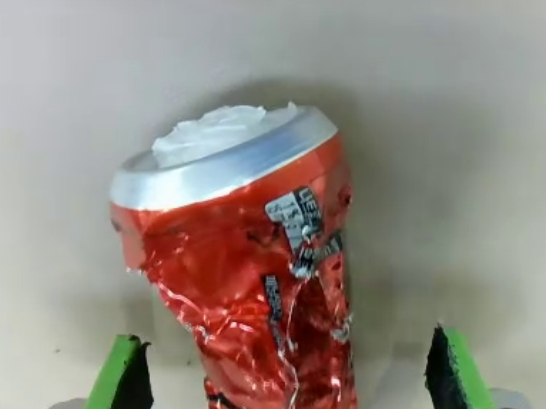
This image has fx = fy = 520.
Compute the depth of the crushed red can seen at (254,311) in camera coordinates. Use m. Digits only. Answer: 0.115
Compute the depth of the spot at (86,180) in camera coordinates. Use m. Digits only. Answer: 0.146
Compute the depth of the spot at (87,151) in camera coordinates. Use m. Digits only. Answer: 0.143
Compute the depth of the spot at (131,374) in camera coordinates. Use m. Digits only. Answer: 0.124
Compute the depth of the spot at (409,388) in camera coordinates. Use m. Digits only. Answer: 0.170
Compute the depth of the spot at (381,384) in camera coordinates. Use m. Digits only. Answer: 0.169
